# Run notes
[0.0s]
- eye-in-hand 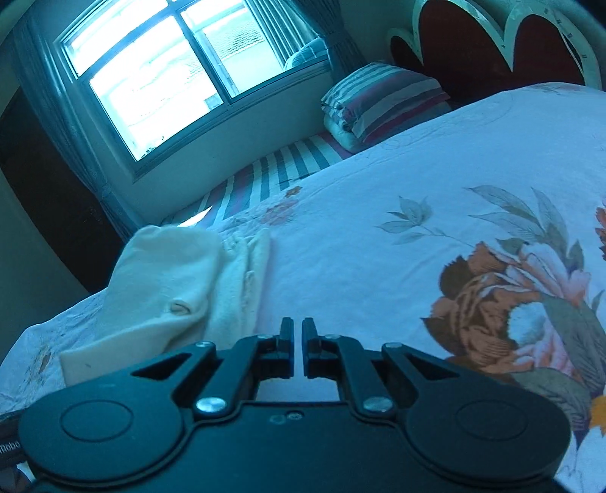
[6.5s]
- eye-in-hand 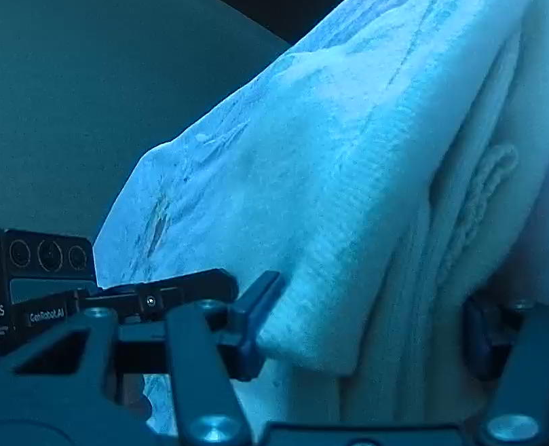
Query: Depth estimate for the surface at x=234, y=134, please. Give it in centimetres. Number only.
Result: 52
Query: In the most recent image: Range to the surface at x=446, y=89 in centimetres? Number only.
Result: 10
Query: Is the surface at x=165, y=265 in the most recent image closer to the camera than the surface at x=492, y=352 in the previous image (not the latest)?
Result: No.
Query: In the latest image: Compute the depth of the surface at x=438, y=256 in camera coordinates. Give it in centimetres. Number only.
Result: 10
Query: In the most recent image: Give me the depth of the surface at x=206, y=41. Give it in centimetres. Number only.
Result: 265
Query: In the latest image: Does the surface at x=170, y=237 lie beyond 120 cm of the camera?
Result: No.
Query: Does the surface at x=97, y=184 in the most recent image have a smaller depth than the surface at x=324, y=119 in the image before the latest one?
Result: No.
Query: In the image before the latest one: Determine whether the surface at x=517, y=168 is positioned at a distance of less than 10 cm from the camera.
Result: No.
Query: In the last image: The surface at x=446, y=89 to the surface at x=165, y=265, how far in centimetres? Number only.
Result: 50
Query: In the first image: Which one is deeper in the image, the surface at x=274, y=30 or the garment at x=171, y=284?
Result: surface at x=274, y=30
